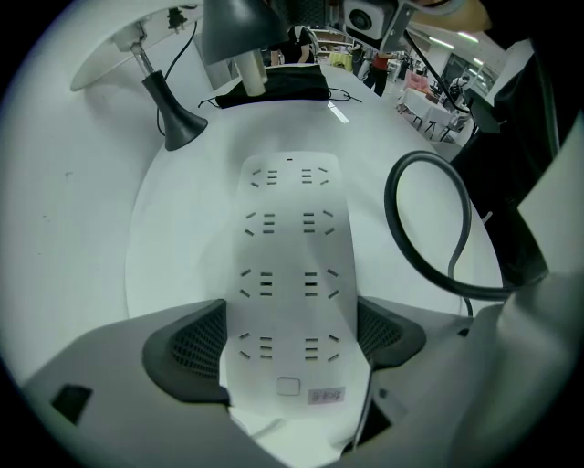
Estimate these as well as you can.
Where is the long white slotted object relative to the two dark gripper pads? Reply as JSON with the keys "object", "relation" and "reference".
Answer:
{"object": "long white slotted object", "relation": "between", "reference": "two dark gripper pads"}
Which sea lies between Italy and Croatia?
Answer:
The Adriatic Sea
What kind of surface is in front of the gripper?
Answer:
It is a smooth white tabletop.
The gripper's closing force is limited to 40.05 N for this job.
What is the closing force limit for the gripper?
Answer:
The closing force limit is 40.05 N.
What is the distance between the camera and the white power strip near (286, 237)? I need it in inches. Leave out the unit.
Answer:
3.5
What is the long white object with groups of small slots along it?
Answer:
It looks like a white power strip with several rows of sockets.
